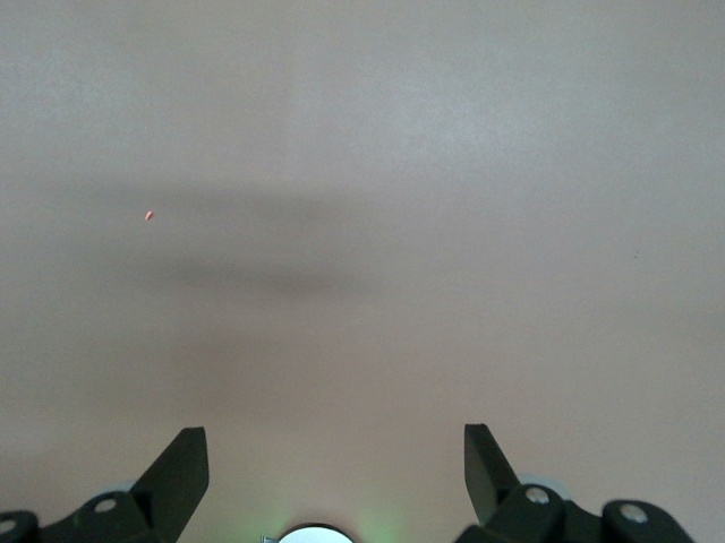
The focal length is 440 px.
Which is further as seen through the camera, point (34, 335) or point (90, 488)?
point (90, 488)

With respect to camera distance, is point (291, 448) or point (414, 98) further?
point (291, 448)

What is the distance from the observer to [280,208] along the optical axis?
0.572 meters

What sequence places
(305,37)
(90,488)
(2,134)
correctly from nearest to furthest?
(305,37) < (2,134) < (90,488)

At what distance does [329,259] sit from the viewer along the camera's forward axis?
1.931 ft

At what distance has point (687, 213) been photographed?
1.850 feet

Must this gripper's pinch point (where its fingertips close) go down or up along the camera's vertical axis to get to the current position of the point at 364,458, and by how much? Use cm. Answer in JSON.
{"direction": "down", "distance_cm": 22.5}

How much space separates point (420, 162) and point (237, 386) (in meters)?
0.410

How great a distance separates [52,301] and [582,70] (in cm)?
76.2

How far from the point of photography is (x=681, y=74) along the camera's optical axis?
0.521 meters

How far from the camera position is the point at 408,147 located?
54.9 cm

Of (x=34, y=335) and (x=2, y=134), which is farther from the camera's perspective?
(x=34, y=335)

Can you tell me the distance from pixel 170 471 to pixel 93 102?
57.3 cm

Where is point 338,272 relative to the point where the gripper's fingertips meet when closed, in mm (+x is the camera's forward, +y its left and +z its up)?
(429, 26, 61)

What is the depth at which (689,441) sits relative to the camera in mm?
652

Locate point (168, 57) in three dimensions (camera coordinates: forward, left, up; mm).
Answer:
(526, 239, 262)

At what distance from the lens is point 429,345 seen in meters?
0.619

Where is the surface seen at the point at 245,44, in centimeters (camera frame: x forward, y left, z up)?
(52.1, 14.4, 27.4)

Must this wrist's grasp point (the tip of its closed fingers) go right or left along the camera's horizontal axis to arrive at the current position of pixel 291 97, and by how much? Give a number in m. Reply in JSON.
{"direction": "left", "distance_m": 0.080}

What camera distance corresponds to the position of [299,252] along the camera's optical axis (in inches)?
23.11

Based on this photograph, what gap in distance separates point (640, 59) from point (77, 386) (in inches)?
34.50

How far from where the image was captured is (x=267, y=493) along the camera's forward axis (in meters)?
0.690

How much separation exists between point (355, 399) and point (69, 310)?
1.396 feet

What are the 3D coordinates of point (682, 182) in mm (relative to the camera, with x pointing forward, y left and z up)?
(554, -405, 116)

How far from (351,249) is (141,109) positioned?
317mm

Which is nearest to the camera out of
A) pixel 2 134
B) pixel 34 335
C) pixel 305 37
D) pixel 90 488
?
pixel 305 37

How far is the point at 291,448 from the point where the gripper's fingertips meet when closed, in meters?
0.554
